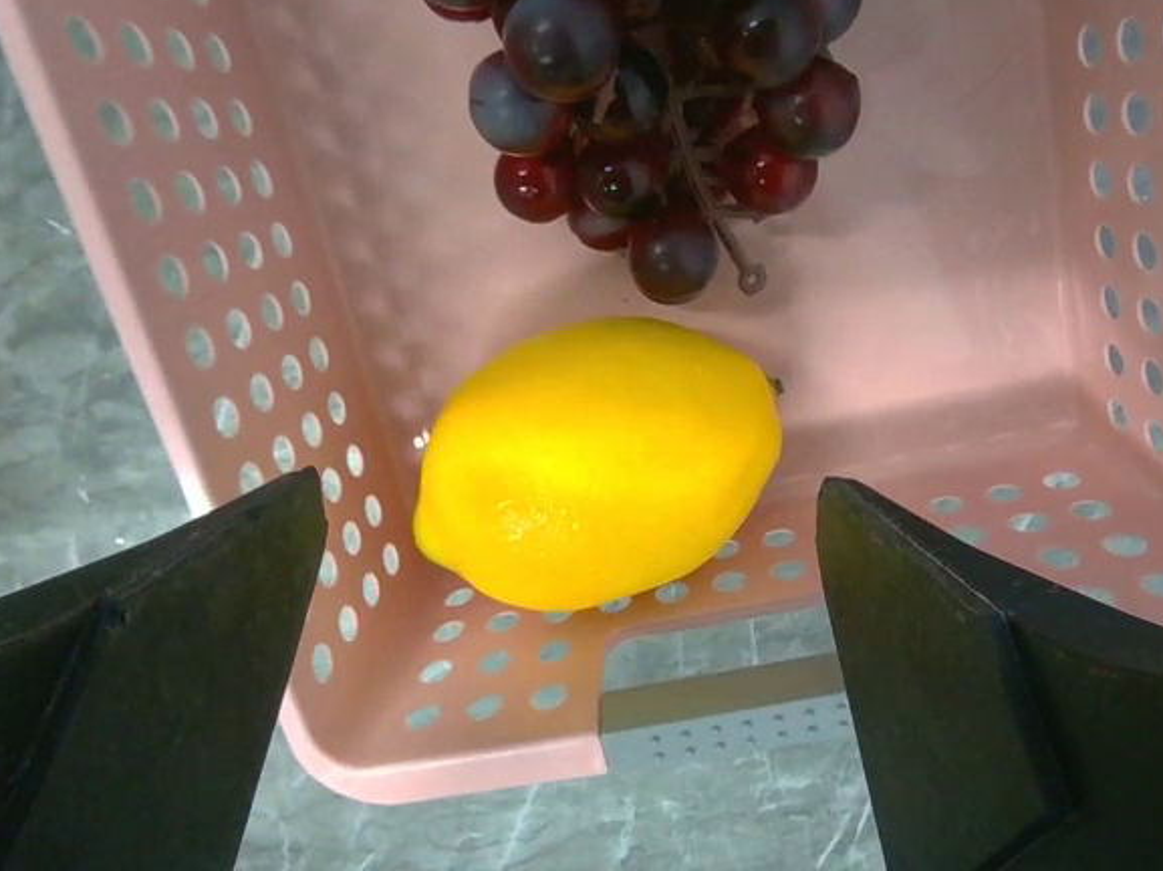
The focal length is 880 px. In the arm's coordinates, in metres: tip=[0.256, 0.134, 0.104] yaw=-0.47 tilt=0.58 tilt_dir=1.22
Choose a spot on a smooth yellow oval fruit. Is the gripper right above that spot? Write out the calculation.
Smooth yellow oval fruit: at (603, 446)
Where the gripper would land: (592, 417)
Gap right in the image ≈ 0.003 m
Gap up in the image ≈ -0.005 m
Image right, in the arm's axes = (cos(yaw), sin(yaw)) = (cos(-0.47), sin(-0.47)) = (0.892, -0.453)
Image up, in the arm's axes = (-sin(yaw), cos(yaw)) = (0.453, 0.892)
Move = gap right * image right + gap up * image up = 0.003 * (0.892, -0.453) + (-0.005) * (0.453, 0.892) = (0.000, -0.006) m
Target = tip + move = (0.256, 0.134) + (0.000, -0.006) = (0.256, 0.128) m
Distance to move = sqrt(0.000^2 + (-0.006)^2) = 0.006 m
Lined up (within 0.02 m)? 0.006 < 0.02, so yes
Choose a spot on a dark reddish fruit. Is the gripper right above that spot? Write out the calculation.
Dark reddish fruit: at (533, 180)
Where the gripper would land: (592, 417)
Gap right in the image ≈ -0.016 m
Gap up in the image ≈ 0.048 m
Image right, in the arm's axes = (cos(yaw), sin(yaw)) = (cos(-0.47), sin(-0.47)) = (0.892, -0.453)
Image up, in the arm's axes = (-sin(yaw), cos(yaw)) = (0.453, 0.892)
Move = gap right * image right + gap up * image up = -0.016 * (0.892, -0.453) + 0.048 * (0.453, 0.892) = (0.007, 0.050) m
Target = tip + move = (0.256, 0.134) + (0.007, 0.050) = (0.263, 0.184) m
Distance to move = sqrt(0.007^2 + 0.050^2) = 0.050 m
Lined up (within 0.02 m)? 0.050 >= 0.02, so no
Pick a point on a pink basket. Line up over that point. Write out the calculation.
Pink basket: at (1043, 315)
Where the gripper would land: (592, 417)
Gap right in the image ≈ 0.115 m
Gap up in the image ≈ 0.012 m
Image right, in the arm's axes = (cos(yaw), sin(yaw)) = (cos(-0.47), sin(-0.47)) = (0.892, -0.453)
Image up, in the arm's axes = (-sin(yaw), cos(yaw)) = (0.453, 0.892)
Move = gap right * image right + gap up * image up = 0.115 * (0.892, -0.453) + 0.012 * (0.453, 0.892) = (0.108, -0.041) m
Target = tip + move = (0.256, 0.134) + (0.108, -0.041) = (0.364, 0.093) m
Distance to move = sqrt(0.108^2 + (-0.041)^2) = 0.116 m
Already lined up (within 0.02 m)? 0.116 >= 0.02, so no
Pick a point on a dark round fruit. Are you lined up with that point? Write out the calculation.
Dark round fruit: at (805, 109)
Where the gripper would land: (592, 417)
Gap right in the image ≈ 0.042 m
Gap up in the image ≈ 0.064 m
Image right, in the arm's axes = (cos(yaw), sin(yaw)) = (cos(-0.47), sin(-0.47)) = (0.892, -0.453)
Image up, in the arm's axes = (-sin(yaw), cos(yaw)) = (0.453, 0.892)
Move = gap right * image right + gap up * image up = 0.042 * (0.892, -0.453) + 0.064 * (0.453, 0.892) = (0.066, 0.038) m
Target = tip + move = (0.256, 0.134) + (0.066, 0.038) = (0.322, 0.172) m
Distance to move = sqrt(0.066^2 + 0.038^2) = 0.076 m
Lined up (within 0.02 m)? 0.076 >= 0.02, so no
